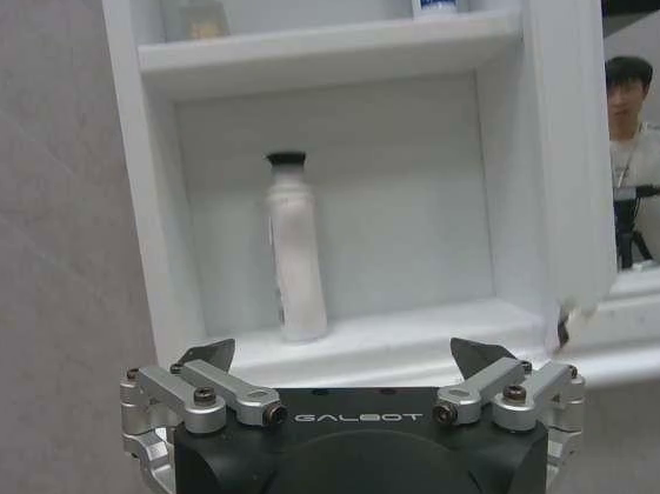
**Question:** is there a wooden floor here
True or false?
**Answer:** False.

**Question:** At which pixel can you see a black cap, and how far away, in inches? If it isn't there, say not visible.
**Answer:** x=286, y=159, 13.8in

